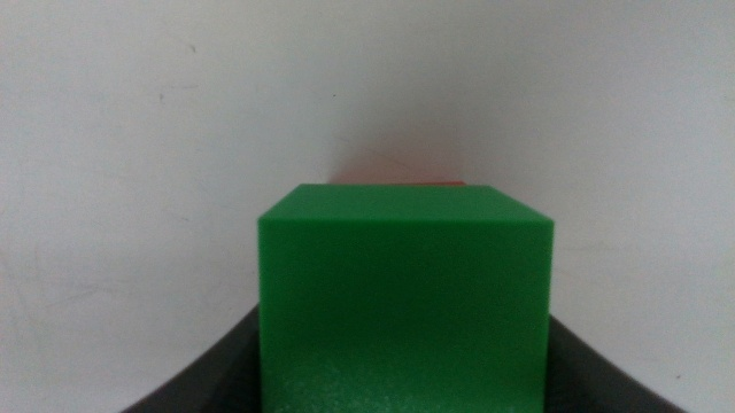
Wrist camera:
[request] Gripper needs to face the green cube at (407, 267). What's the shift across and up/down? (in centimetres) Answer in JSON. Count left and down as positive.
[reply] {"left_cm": -0.1, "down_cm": -2.7}
